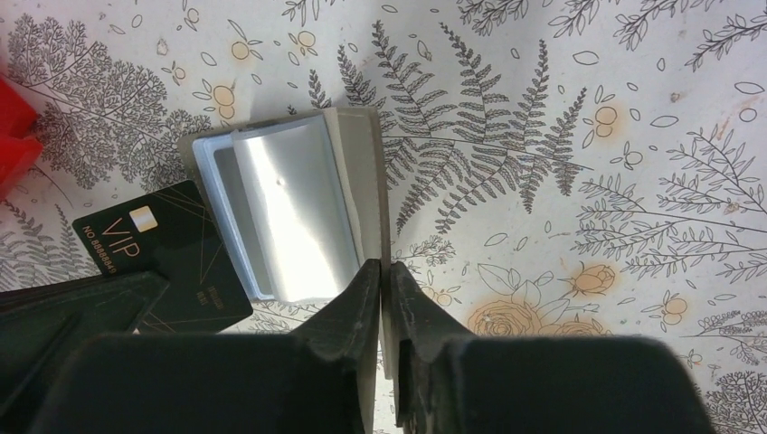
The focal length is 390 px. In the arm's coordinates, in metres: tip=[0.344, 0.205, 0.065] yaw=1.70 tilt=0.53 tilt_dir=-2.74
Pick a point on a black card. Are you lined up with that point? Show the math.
Black card: pixel (150, 234)
Where the gripper would land: (404, 215)
Gap right in the picture: about -0.119 m
Gap up in the picture: about -0.002 m
Picture right, in the arm's axes = (cos(yaw), sin(yaw)) = (cos(1.70), sin(1.70)) = (-0.129, 0.992)
Picture up, in the arm's axes = (-sin(yaw), cos(yaw)) = (-0.992, -0.129)
Move = gap right * picture right + gap up * picture up = -0.119 * (-0.129, 0.992) + (-0.002) * (-0.992, -0.129) = (0.017, -0.118) m
Goal = tip + move = (0.344, 0.205) + (0.017, -0.118) = (0.361, 0.087) m
Distance to move = sqrt(0.017^2 + (-0.118)^2) = 0.119 m
Lined up (within 0.02 m)? 0.119 >= 0.02, so no
